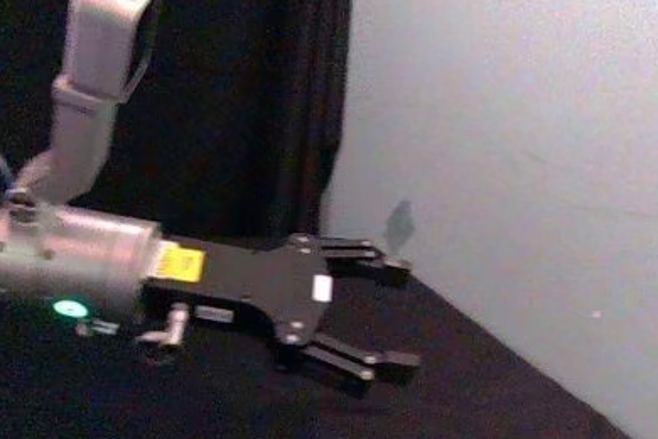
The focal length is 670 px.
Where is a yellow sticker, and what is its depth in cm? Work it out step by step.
Position in the image: (181, 264)
Edge pixels: (159, 259), (202, 267)
Span in pixels = sqrt((202 - 159)^2 + (267 - 259)^2) = 44 px
True span: about 2.3 cm
Depth = focal length * true span / span in pixels = 670 * 2.3 / 44 = 35.0 cm
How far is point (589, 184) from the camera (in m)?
0.565
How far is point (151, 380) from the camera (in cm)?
49.9
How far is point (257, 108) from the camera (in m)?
0.958
